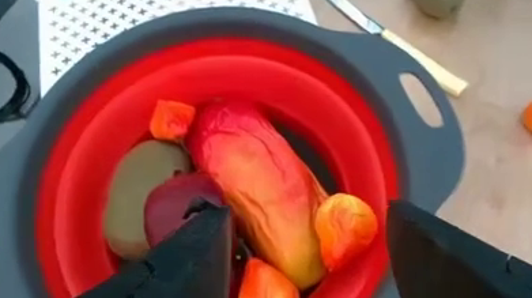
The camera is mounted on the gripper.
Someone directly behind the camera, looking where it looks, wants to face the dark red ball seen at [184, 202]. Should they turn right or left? left
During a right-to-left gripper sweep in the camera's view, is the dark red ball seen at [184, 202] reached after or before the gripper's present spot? after
